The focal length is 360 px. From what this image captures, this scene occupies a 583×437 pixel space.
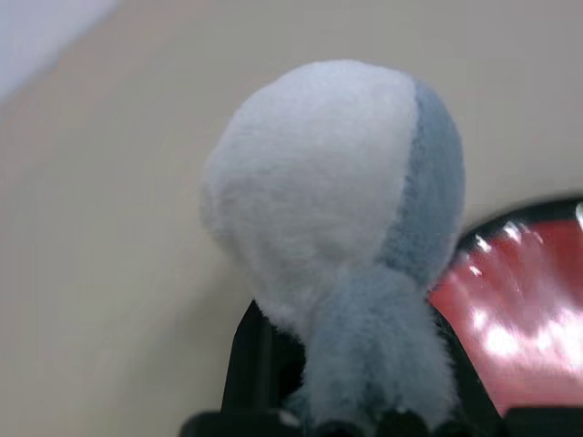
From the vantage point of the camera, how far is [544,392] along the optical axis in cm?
13.2

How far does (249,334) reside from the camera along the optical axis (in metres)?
0.074

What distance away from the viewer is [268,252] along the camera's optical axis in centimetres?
7.6

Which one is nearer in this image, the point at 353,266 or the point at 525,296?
the point at 353,266

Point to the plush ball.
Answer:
(336, 199)

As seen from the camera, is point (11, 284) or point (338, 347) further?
point (11, 284)

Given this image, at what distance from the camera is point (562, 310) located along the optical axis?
0.143 metres

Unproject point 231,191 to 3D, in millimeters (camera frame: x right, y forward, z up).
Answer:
(-14, 85, 7)

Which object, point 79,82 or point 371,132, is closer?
point 371,132

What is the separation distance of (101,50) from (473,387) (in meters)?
0.453

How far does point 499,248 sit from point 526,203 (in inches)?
1.14

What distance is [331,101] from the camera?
83 millimetres

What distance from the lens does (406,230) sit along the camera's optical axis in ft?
0.251

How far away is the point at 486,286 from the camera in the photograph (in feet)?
0.505

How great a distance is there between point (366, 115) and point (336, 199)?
0.072 ft

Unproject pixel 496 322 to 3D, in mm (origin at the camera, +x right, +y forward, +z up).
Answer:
(85, 148, -43)

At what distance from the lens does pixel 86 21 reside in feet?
1.442
